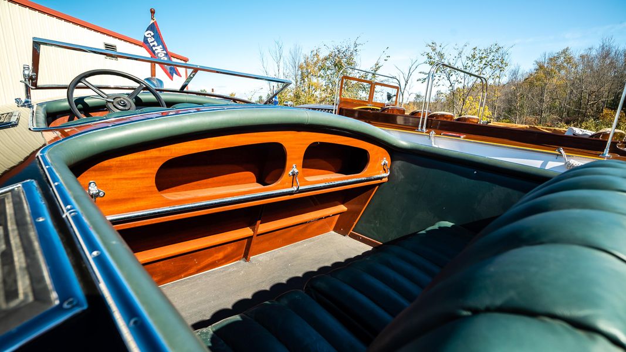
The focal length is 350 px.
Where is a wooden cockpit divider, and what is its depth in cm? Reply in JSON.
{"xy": [233, 178], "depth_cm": 161.7}
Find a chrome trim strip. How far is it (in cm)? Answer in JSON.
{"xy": [242, 200], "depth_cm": 146.6}
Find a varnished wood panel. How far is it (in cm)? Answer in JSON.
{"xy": [148, 161], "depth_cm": 122.5}
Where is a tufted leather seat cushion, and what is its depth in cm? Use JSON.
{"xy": [343, 298], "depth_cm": 116.4}
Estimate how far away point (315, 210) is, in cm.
200.2
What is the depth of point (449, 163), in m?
1.81
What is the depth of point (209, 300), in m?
1.53
